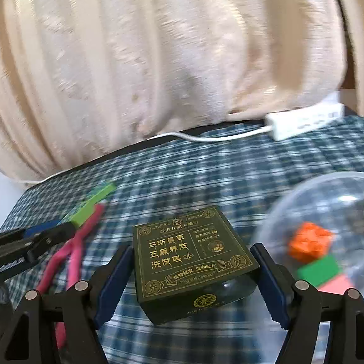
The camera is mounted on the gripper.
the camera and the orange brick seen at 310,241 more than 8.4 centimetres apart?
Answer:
Yep
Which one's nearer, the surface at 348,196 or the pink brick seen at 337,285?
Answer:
The pink brick seen at 337,285
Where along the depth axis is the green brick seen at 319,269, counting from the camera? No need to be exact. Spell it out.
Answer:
Ten centimetres
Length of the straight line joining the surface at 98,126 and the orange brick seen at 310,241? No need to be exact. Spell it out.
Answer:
Fifty-two centimetres
